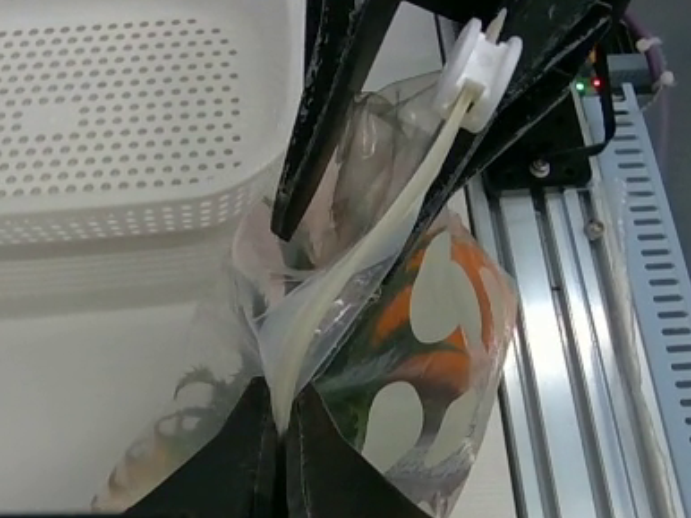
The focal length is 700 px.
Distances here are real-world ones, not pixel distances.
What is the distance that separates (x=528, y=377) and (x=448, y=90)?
338mm

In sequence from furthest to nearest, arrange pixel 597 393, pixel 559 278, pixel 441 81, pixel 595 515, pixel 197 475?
pixel 559 278 → pixel 597 393 → pixel 595 515 → pixel 441 81 → pixel 197 475

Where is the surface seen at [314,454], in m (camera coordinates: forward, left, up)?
(0.098, 0.005, -0.028)

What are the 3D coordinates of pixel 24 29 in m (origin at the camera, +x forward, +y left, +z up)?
(0.515, 0.242, 0.173)

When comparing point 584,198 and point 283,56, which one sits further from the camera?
point 584,198

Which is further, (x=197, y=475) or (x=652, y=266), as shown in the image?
(x=652, y=266)

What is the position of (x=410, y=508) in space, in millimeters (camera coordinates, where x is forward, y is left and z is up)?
(76, -7, -27)

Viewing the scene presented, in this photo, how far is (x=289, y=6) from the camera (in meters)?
0.429

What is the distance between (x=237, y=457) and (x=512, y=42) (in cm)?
8.5

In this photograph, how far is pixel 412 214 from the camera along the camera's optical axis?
0.440 ft

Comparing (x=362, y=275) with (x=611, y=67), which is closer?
(x=362, y=275)

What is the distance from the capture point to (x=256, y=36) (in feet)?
1.691

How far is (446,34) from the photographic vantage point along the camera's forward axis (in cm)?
53.6

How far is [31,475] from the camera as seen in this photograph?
38.3 centimetres

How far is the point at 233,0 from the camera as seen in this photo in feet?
1.710

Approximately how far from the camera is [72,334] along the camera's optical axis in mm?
422

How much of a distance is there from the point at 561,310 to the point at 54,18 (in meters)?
0.420

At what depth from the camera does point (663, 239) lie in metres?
0.472

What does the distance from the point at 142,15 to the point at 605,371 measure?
0.409 metres

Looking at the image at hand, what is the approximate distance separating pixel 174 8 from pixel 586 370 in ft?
1.268

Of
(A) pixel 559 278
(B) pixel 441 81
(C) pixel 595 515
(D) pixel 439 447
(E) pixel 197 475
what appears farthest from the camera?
(A) pixel 559 278

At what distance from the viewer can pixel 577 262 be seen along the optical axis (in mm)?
463

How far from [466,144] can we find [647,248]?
0.378 meters
